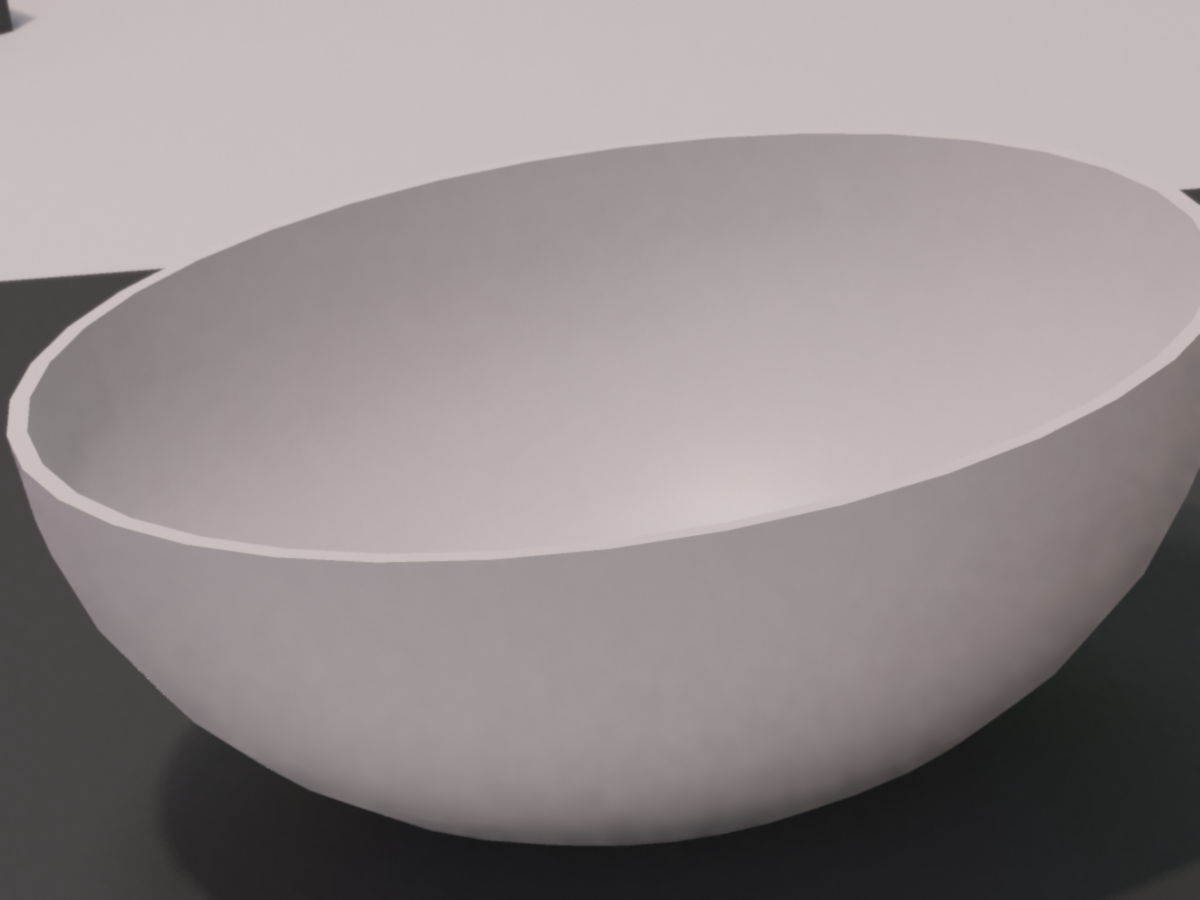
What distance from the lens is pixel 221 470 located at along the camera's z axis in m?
0.855

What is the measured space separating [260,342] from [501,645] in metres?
0.156

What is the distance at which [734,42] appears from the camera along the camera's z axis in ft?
3.864

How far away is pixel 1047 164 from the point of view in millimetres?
851

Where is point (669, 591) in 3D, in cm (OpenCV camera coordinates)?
(0.9, 1.9, 71.9)

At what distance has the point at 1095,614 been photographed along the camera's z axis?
2.522ft

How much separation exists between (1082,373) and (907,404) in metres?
0.036

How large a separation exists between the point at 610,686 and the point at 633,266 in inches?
6.77

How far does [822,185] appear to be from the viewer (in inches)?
34.60

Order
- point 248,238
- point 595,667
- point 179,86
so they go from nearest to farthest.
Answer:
point 595,667, point 248,238, point 179,86

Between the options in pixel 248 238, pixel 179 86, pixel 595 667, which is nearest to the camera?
pixel 595 667

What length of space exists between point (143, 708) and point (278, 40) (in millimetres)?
392

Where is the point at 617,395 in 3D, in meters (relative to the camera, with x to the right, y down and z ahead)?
(0.003, -0.009, 0.885)

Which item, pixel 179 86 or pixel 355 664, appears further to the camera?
pixel 179 86

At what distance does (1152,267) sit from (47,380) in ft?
0.561

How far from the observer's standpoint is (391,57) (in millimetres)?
1204

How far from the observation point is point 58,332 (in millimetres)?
1051

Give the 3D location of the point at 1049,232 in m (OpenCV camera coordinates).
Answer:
(0.072, -0.035, 0.854)

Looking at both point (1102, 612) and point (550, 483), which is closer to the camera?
point (1102, 612)

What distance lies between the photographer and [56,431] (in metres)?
0.817

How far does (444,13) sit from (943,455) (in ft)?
1.298

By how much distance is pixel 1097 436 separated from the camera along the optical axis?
741 millimetres
